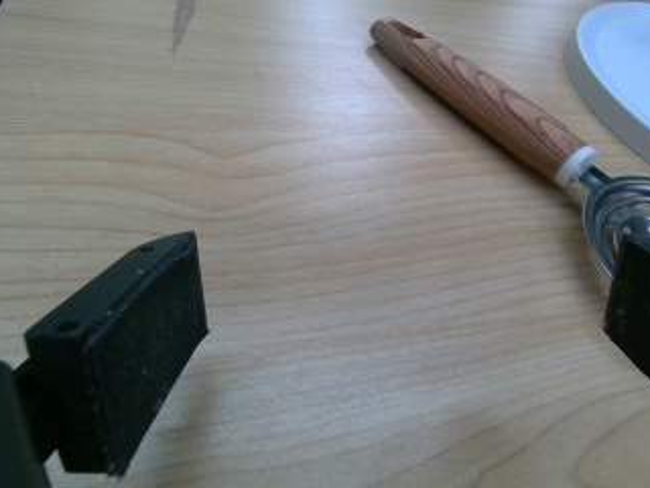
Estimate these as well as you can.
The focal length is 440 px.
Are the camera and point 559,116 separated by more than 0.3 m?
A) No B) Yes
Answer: A
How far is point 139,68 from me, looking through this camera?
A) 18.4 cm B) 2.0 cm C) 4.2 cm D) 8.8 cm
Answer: A
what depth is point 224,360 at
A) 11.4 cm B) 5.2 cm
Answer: A
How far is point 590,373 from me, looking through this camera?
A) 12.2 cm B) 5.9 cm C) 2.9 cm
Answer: A
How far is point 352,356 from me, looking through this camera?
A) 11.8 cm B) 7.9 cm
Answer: A
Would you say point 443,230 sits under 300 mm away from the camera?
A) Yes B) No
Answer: A
